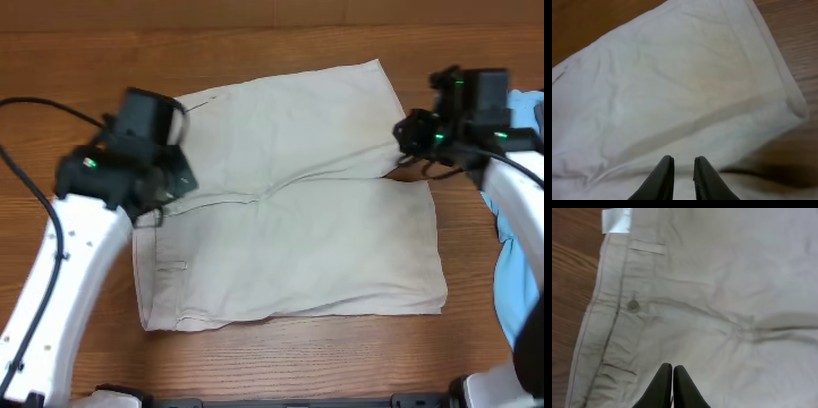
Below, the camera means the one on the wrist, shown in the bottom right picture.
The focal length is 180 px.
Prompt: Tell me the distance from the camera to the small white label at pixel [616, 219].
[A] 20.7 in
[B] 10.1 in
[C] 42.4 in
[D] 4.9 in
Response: [B] 10.1 in

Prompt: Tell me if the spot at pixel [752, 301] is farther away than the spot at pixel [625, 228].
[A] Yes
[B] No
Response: [A] Yes

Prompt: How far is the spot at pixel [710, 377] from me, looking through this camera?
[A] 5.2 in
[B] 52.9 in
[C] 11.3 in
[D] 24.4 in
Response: [C] 11.3 in

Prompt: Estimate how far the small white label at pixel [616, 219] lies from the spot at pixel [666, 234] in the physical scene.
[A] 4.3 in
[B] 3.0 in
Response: [B] 3.0 in

